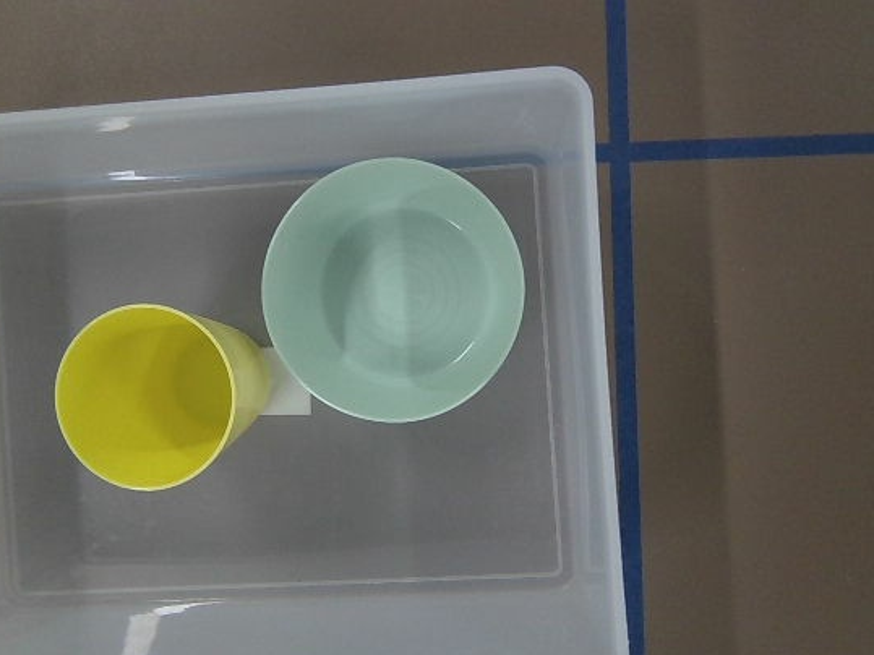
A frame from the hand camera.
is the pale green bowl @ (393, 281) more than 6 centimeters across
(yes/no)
yes

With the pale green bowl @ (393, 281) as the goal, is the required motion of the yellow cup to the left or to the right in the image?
right

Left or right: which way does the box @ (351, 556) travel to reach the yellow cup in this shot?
left

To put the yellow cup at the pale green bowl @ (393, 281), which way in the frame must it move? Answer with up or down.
up

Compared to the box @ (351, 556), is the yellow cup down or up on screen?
up

